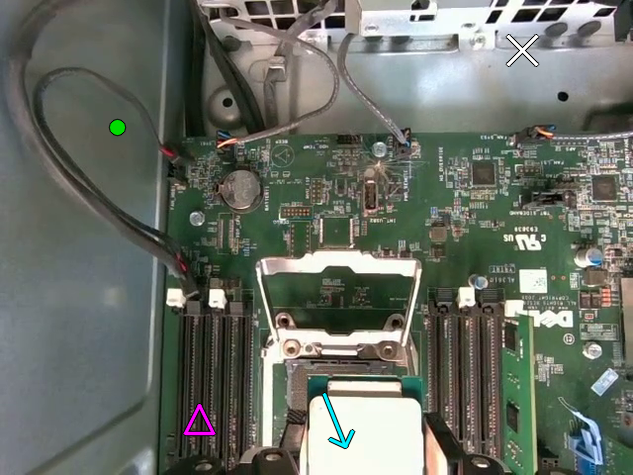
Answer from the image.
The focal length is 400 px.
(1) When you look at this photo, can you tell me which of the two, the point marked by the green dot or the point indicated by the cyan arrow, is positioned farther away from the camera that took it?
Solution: point marked by the green dot
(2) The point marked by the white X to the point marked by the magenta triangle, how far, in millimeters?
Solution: 260
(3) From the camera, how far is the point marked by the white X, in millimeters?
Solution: 215
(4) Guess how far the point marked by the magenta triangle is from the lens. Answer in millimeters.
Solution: 194
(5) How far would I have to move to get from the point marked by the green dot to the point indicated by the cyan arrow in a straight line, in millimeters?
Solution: 156
